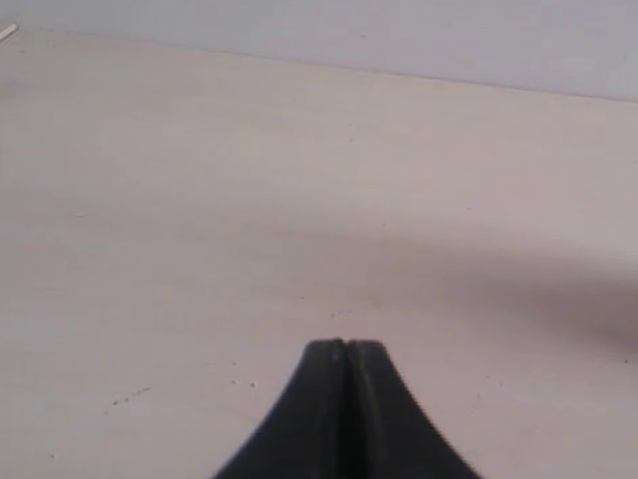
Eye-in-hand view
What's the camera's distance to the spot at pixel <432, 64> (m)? The camera is 0.637m from the spot at pixel <432, 64>.
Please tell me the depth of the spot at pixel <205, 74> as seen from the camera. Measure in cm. Somewhere near 61.2cm.
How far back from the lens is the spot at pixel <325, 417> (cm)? Looks like 8.9cm.
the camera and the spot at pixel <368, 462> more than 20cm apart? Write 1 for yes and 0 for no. 0
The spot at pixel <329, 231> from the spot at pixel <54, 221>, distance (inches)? 6.8in or so.
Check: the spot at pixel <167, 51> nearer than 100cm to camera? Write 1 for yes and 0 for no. 1
